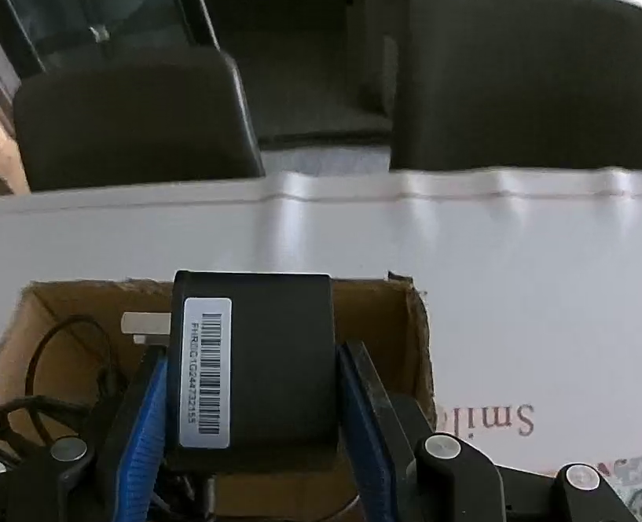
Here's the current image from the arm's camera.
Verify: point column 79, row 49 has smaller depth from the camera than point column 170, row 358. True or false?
False
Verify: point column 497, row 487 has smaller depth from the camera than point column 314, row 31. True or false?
True
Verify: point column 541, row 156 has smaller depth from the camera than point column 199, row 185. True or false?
False
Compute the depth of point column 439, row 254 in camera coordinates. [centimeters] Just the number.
42.7
